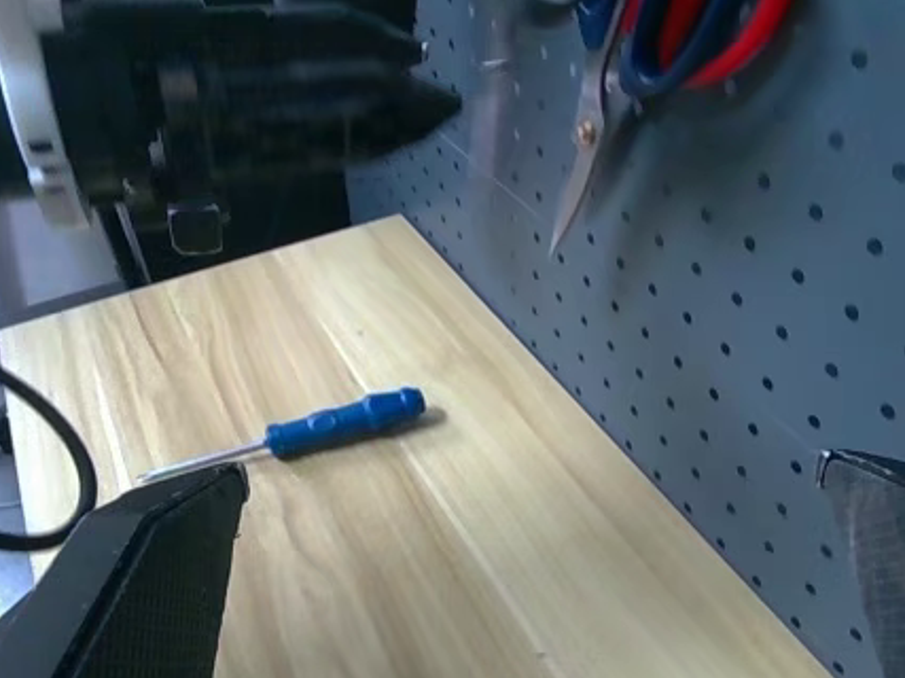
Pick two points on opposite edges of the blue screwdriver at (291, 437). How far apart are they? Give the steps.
True span ≈ 15.8 cm
Edges: (138, 481), (423, 400)
Span in pixels = √((423 − 138)² + (481 − 400)²) = 296 px
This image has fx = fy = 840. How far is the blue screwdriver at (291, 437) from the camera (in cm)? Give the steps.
Depth = focal length × true span ÷ span in pixels = 840 × 15.8 ÷ 296 = 44.8 cm
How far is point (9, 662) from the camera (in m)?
0.06
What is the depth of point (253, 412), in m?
0.48
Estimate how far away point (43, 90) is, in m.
0.20
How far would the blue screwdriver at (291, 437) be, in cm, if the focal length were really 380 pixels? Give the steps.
Depth = focal length × true span ÷ span in pixels = 380 × 15.8 ÷ 296 = 20.3 cm
